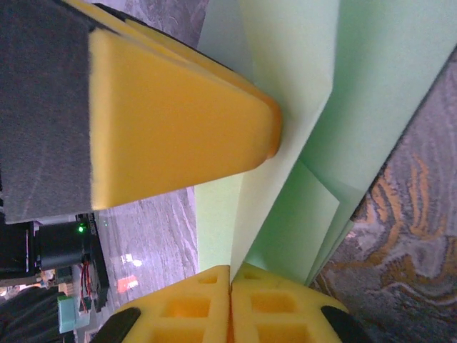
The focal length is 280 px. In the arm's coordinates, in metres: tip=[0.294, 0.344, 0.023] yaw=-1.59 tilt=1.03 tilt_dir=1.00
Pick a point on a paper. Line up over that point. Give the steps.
Paper: pixel (284, 249)
Spot straight below the gripper: (254, 271)
Gap right in the picture ~ 0.018 m
Gap up in the picture ~ 0.012 m
Picture right, in the arm's axes = (cos(yaw), sin(yaw)) = (cos(-1.59), sin(-1.59)) = (-0.019, -1.000)
Picture up, in the arm's axes = (-sin(yaw), cos(yaw)) = (1.000, -0.019)
Move = gap right * picture right + gap up * picture up = 0.018 * (-0.019, -1.000) + 0.012 * (1.000, -0.019) = (0.012, -0.018) m
Target = tip + move = (0.294, 0.344) + (0.012, -0.018) = (0.306, 0.326) m
Length of the move = sqrt(0.012**2 + (-0.018)**2) = 0.022 m
Already lined up (within 0.02 m)? 0.022 >= 0.02, so no
